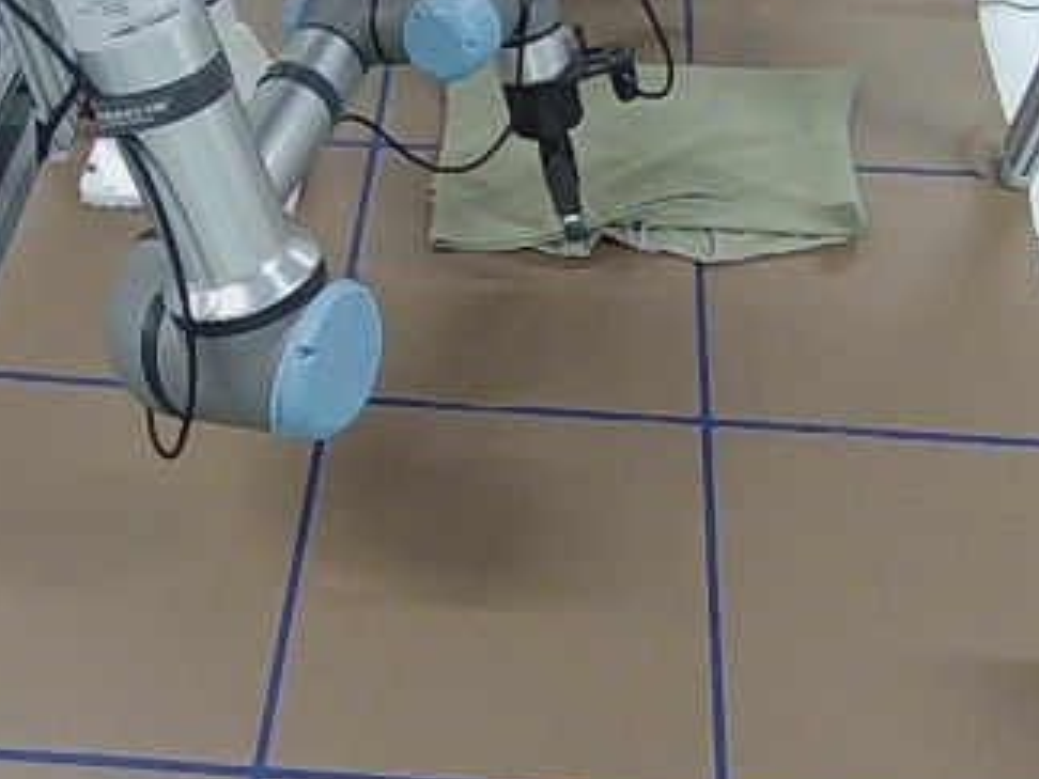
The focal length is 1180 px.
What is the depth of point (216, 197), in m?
0.756
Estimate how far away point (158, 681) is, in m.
1.068
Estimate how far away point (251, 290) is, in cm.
79.5
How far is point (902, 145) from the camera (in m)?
1.490
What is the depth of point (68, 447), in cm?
121.9
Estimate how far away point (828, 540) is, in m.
1.158
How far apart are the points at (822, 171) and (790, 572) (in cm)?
56.3
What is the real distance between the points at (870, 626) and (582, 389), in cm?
37.9
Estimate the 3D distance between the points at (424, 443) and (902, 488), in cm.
48.4
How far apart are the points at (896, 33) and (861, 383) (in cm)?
63.1
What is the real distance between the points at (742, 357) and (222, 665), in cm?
63.3
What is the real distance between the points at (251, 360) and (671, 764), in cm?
51.2
